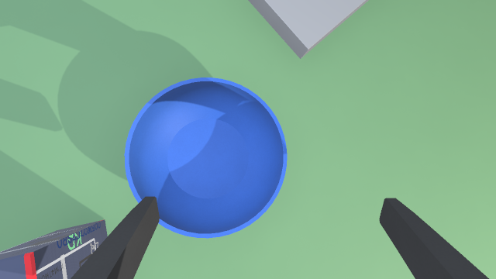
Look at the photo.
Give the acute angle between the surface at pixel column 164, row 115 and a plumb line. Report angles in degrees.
35
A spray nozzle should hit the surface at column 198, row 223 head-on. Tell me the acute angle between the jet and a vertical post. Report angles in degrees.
65
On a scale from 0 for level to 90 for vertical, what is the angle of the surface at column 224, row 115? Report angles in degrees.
40
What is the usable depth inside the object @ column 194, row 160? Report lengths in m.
0.029
